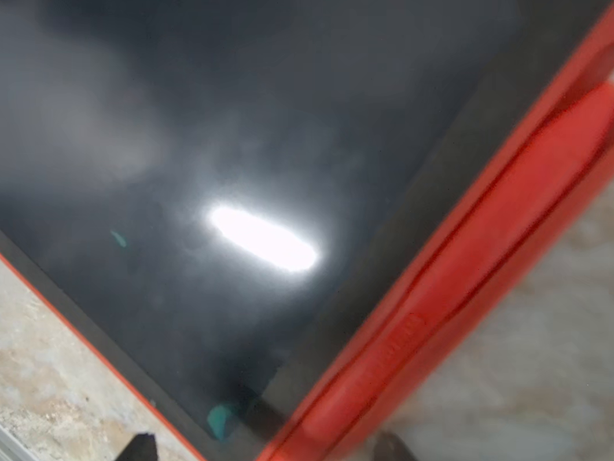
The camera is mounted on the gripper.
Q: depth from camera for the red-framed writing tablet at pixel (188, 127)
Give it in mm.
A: 91
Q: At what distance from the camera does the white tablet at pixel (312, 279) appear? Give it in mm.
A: No white tablet visible.
